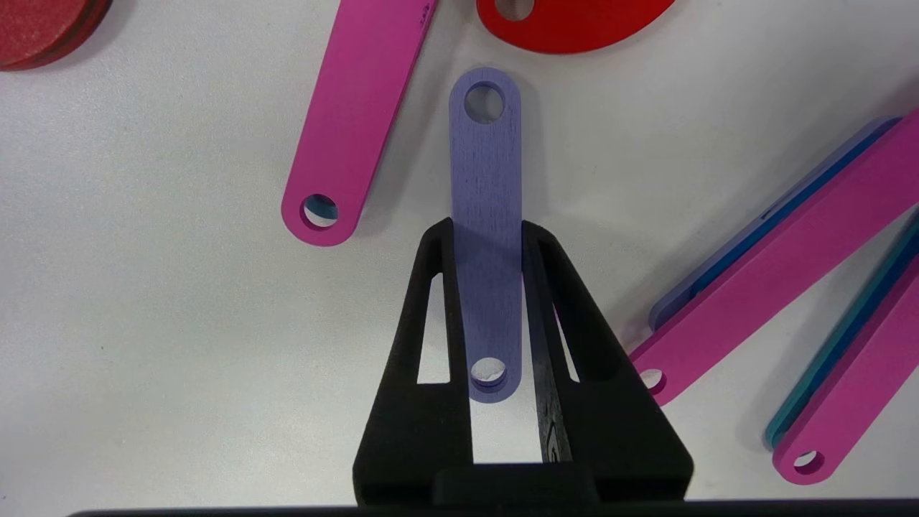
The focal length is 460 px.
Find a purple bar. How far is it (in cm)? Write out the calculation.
Location: (484, 186)
Edges: (485, 67), (488, 403)
Span in pixels = sqrt((488 - 485)^2 + (403 - 67)^2) = 336 px
Real span: about 8.8 cm
Depth = focal length * real span / span in pixels = 460 * 8.8 / 336 = 12.0 cm
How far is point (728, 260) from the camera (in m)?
0.13
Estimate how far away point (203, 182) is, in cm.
12.5
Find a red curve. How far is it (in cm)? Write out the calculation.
Location: (575, 21)
Edges: (485, 27), (644, 27)
Span in pixels = 644 - 485 = 159 px
Real span: about 3.9 cm
Depth = focal length * real span / span in pixels = 460 * 3.9 / 159 = 11.3 cm
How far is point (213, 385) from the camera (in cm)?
14.6
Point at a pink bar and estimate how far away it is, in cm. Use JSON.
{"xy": [359, 115], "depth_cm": 11.1}
